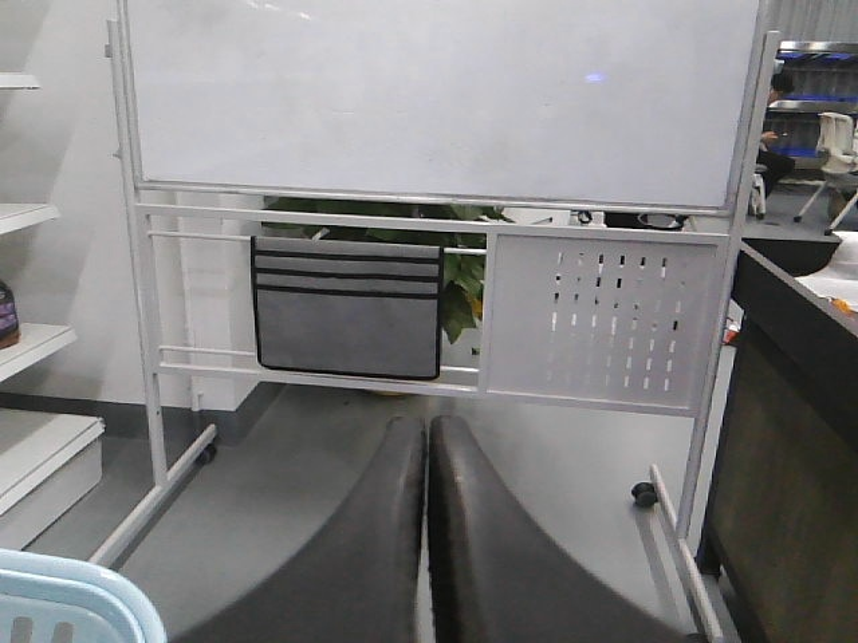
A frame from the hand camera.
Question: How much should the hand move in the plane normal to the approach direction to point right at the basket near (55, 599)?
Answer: 15.1cm to the left / 14.3cm down

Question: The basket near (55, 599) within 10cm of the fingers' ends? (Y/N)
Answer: N

